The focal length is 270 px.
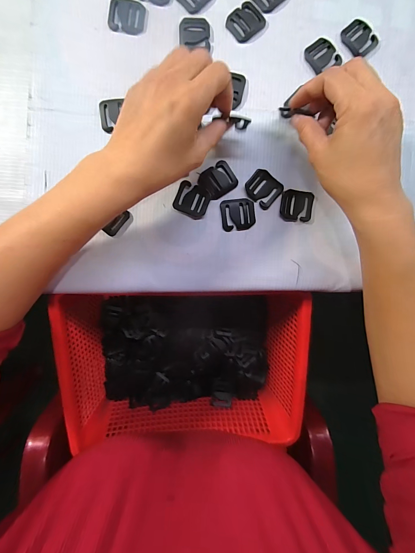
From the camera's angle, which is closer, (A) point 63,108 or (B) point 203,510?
(B) point 203,510

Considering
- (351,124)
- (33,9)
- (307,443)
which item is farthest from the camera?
(307,443)

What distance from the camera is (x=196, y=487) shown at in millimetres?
206

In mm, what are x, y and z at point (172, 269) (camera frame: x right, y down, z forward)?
(-37, -10, 279)

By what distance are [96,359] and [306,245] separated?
328 mm

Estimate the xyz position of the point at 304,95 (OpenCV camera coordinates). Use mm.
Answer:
(83, -157, 221)

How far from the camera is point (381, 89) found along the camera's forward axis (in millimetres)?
193

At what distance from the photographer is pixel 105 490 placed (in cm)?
19.1

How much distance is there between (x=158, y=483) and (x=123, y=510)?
28 mm

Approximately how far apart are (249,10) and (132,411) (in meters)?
0.516

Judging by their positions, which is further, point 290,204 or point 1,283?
point 290,204

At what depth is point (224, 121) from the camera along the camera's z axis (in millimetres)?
230

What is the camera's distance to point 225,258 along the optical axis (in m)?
0.283

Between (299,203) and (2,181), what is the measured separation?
307 mm

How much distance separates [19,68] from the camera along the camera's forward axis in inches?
9.70

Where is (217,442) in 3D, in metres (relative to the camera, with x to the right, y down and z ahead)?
(0.008, 0.141, 0.247)

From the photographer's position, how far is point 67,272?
0.879 feet

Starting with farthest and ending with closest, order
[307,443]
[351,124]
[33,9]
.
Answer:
[307,443]
[33,9]
[351,124]

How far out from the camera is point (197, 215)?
0.273 meters

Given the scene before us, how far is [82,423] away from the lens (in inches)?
14.55

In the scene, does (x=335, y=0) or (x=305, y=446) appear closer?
(x=335, y=0)

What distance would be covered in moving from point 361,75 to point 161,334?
0.367 meters

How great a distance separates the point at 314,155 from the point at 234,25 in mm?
168
